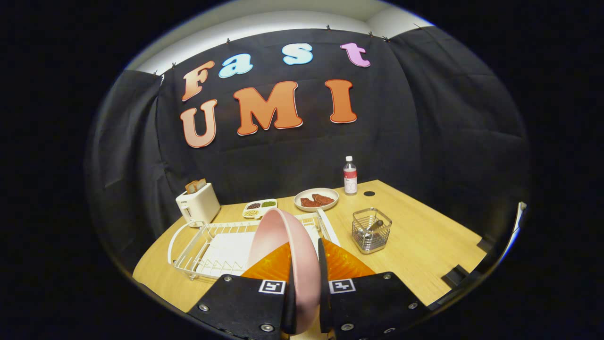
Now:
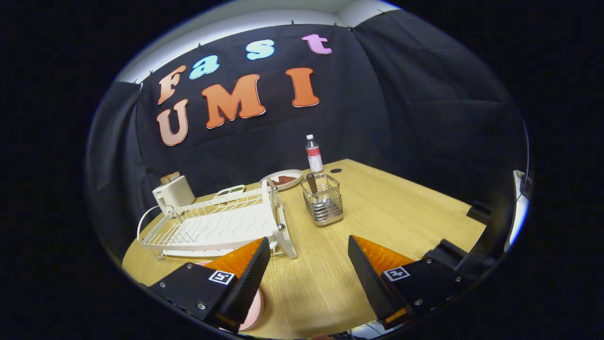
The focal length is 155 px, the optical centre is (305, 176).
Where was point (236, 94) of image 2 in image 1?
[272, 101]
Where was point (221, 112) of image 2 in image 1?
[255, 119]
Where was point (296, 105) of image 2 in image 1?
[334, 120]
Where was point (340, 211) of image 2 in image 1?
[383, 242]
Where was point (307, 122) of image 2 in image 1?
[344, 139]
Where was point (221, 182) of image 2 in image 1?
[249, 192]
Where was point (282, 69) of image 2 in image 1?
[321, 79]
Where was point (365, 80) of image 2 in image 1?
[400, 99]
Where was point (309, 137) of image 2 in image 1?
[348, 158]
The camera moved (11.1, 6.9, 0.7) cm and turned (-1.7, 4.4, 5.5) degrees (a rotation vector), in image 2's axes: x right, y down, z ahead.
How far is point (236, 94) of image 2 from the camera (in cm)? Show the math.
Match in image 1: (272, 101)
Lens distortion: too large to triangulate
Estimated depth ≈ 68.6 cm
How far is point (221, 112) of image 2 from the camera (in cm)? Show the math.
Match in image 1: (255, 119)
Lens distortion: too large to triangulate
Estimated depth ≈ 70.0 cm
